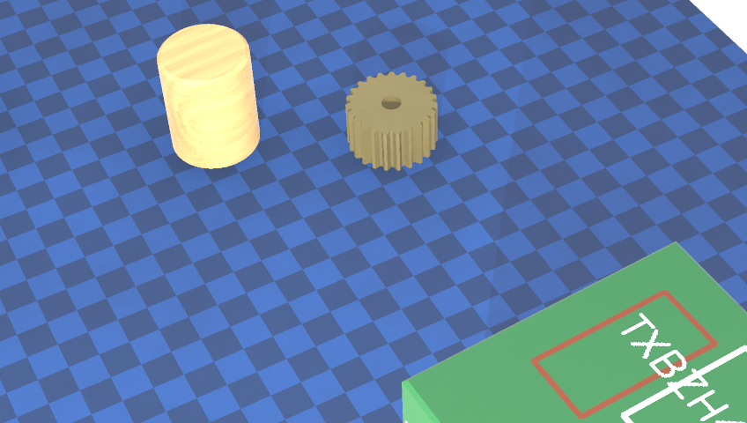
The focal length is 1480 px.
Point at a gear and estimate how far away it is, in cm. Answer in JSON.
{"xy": [392, 121], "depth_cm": 57.5}
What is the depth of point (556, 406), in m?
0.25
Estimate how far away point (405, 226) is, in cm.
56.4
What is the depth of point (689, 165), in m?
0.58
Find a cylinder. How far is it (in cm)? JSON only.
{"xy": [209, 95], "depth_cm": 55.8}
